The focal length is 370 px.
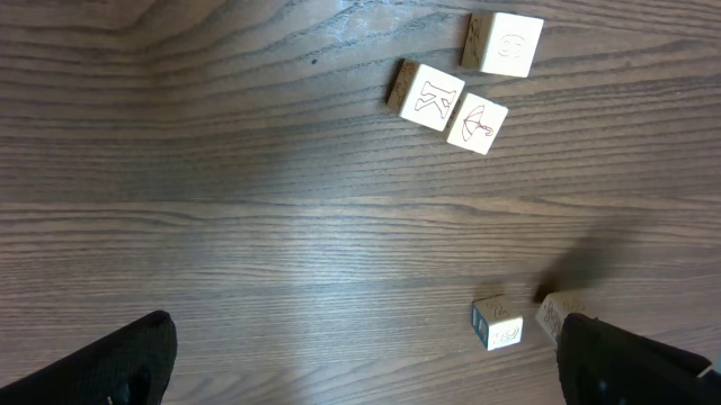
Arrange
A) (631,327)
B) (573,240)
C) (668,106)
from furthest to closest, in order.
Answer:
(631,327) → (573,240) → (668,106)

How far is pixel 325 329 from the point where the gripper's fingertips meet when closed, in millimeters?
219

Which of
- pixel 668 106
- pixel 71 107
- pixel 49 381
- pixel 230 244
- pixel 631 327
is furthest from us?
pixel 631 327

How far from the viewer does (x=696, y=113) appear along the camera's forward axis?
0.914 feet

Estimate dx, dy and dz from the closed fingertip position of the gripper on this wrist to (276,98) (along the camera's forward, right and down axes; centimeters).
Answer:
(11.9, -4.9, -9.5)

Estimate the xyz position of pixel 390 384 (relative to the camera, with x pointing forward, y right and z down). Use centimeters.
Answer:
(34.8, 2.6, 17.3)

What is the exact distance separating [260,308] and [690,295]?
43.3 centimetres

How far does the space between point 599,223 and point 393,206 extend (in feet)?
0.612

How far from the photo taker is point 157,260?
0.801ft

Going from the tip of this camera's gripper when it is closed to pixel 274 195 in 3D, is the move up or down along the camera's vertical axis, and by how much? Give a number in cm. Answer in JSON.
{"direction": "up", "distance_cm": 3.9}

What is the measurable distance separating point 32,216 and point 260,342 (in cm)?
17.4

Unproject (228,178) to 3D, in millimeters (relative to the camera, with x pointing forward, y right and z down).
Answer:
(229, -84, -16)

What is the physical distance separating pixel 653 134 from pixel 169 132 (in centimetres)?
34.4

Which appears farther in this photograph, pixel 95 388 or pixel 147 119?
pixel 147 119

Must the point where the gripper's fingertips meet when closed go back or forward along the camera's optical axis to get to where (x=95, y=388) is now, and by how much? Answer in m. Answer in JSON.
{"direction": "back", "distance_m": 0.029}

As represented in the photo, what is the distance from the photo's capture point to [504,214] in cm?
28.4

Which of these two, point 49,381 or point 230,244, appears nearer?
point 49,381

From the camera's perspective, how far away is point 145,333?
0.082 metres

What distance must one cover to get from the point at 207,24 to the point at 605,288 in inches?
15.46

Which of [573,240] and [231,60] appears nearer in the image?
[231,60]

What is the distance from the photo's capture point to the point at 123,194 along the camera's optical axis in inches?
8.69

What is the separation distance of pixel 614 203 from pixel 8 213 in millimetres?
427

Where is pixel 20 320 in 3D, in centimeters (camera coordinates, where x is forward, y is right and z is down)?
(24.4, -23.0, 7.9)

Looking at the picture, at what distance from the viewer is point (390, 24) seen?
209 mm

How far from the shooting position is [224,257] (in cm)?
25.3

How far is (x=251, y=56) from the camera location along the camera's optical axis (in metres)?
0.202

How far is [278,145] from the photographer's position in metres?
0.226
